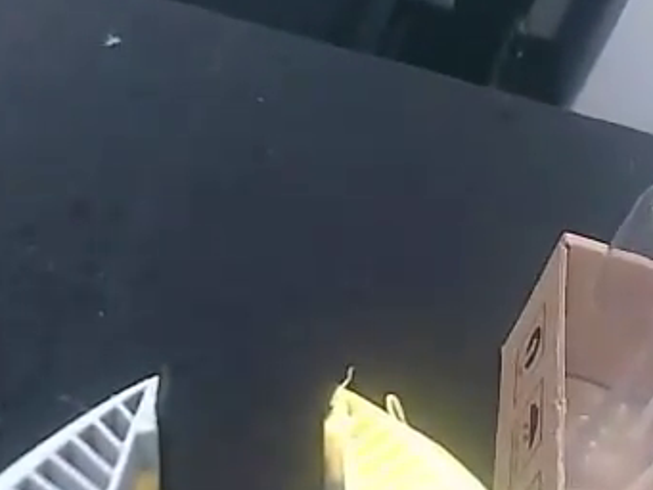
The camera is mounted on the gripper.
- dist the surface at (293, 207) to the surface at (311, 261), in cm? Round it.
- 3 cm
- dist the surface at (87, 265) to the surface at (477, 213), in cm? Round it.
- 16 cm
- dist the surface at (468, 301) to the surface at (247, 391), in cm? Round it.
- 10 cm
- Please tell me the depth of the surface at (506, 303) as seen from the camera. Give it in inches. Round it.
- 13 in
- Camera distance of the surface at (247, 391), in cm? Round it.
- 26 cm
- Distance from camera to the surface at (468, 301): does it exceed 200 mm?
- Yes
